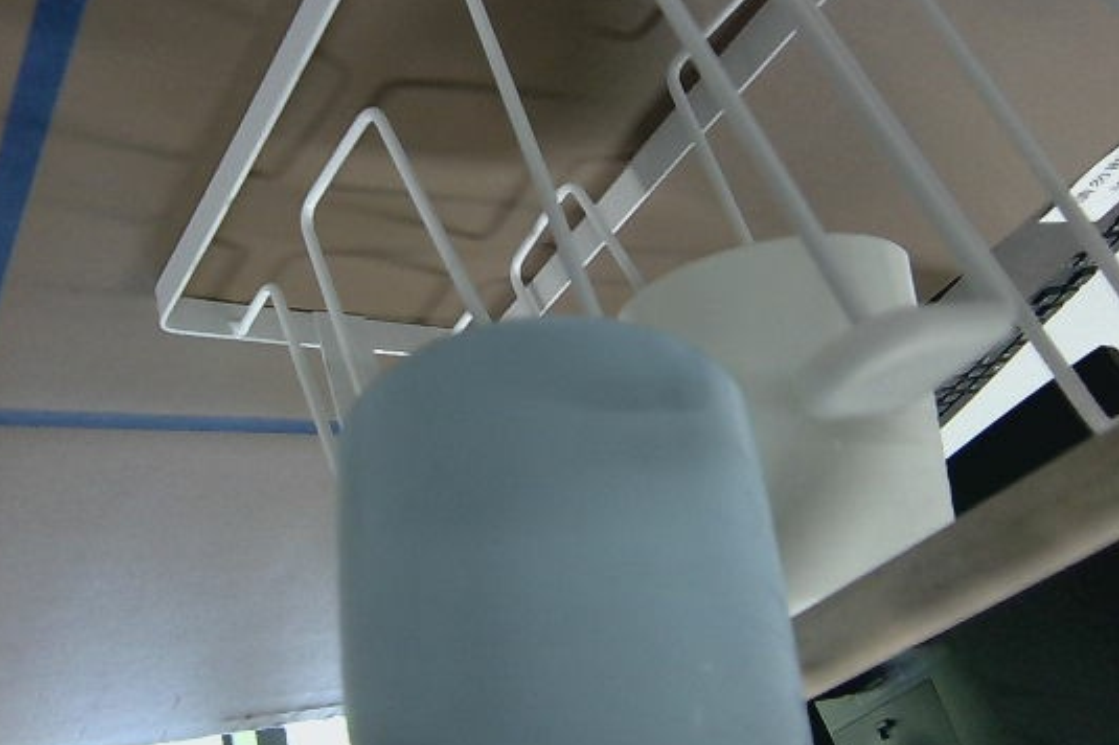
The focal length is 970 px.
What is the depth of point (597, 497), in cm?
11.5
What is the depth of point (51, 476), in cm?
36.7
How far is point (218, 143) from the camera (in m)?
0.264
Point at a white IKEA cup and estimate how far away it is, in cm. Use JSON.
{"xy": [563, 595], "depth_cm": 11.1}
